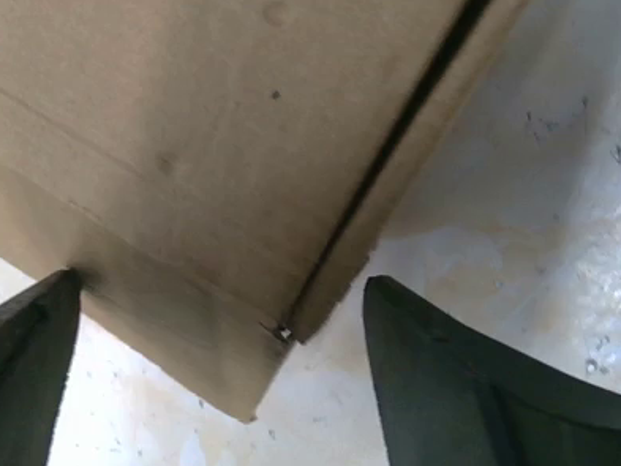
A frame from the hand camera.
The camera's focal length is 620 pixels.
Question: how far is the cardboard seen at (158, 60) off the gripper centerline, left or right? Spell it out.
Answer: left: eight millimetres

